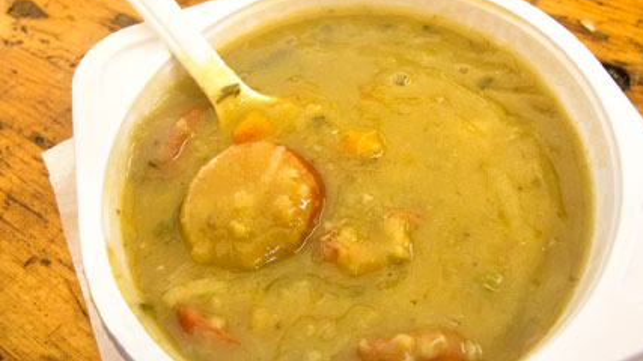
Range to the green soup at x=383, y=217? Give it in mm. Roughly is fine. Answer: 222
